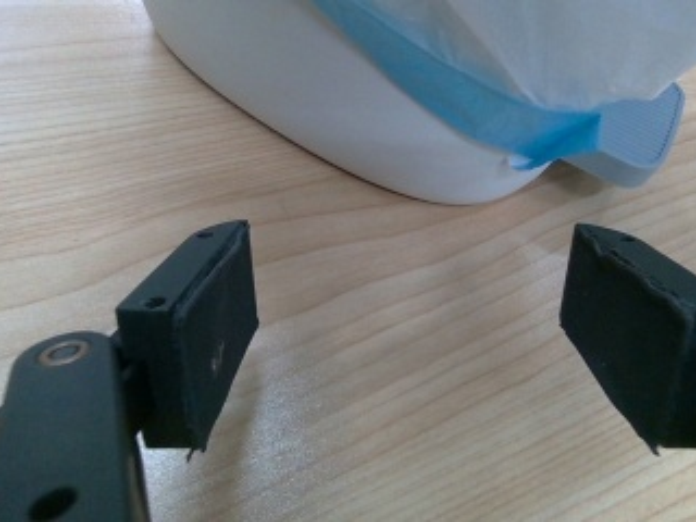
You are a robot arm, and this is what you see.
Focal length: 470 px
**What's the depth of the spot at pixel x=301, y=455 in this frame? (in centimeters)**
About 11.6 centimeters.

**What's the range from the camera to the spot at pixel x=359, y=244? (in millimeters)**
About 152 millimeters.

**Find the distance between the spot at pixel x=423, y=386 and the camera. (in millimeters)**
About 130 millimeters.

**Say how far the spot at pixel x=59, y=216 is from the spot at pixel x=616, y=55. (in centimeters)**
About 14.6 centimeters.

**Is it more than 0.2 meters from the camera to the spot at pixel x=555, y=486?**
No.

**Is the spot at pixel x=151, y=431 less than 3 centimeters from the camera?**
No.

